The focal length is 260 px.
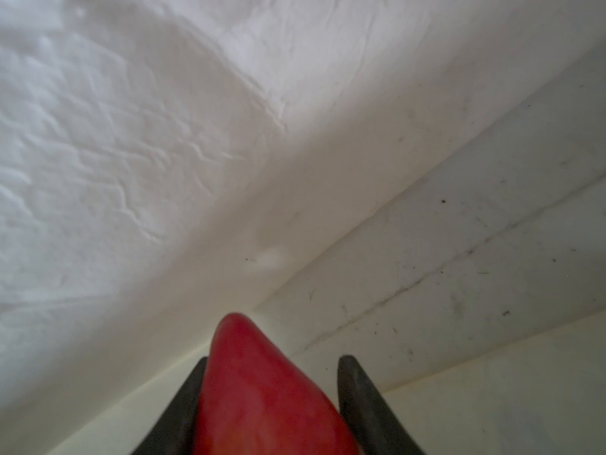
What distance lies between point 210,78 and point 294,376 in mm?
76

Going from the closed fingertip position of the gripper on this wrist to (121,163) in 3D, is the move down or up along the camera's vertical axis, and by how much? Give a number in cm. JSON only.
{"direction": "up", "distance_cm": 6.2}

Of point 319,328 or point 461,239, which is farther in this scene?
point 319,328

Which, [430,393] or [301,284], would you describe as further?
[301,284]

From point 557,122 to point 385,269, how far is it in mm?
101

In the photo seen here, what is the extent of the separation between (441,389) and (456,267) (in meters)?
0.062

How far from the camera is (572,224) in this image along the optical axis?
0.129 m

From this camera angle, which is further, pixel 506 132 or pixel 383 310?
pixel 383 310

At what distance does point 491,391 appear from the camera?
0.422 feet

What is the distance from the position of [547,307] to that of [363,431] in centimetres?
12.2

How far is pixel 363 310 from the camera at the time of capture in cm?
17.0

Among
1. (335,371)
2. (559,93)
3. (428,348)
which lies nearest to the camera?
(559,93)

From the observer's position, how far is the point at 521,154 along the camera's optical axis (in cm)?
13.3

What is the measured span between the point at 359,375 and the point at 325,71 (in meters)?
0.083

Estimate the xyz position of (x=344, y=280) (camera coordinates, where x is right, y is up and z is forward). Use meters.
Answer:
(0.026, -0.033, 0.174)

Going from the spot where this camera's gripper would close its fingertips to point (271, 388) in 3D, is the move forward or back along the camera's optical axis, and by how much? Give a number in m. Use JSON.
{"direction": "back", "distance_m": 0.025}

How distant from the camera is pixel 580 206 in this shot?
5.02 inches

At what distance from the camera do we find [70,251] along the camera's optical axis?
5.1cm

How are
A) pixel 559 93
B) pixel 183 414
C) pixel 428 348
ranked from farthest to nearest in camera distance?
pixel 428 348 → pixel 559 93 → pixel 183 414

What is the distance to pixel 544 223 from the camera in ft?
0.435

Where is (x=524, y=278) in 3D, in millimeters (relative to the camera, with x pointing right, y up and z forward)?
(109, -24, 137)

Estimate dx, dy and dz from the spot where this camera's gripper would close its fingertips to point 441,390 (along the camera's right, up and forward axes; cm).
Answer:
(8.3, -3.1, 4.9)

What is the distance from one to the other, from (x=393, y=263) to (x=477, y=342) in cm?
5.6

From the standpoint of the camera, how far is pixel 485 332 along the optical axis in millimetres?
146

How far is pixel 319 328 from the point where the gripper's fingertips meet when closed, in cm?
9.4

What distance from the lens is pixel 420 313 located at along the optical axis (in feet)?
0.515

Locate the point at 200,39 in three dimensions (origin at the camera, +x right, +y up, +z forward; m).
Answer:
(-0.019, 0.032, 0.044)
